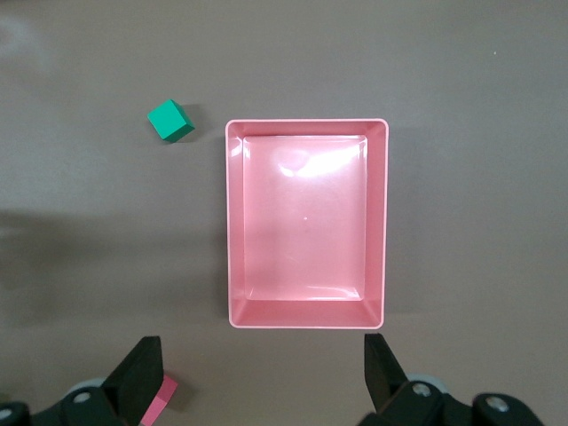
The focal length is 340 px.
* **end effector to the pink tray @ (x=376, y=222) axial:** 15.3 inches.
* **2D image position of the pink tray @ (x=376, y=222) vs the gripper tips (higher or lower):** Higher.
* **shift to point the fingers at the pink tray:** 6.3 inches to the right, 0.1 inches up.
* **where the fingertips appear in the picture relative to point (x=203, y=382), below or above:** Above.
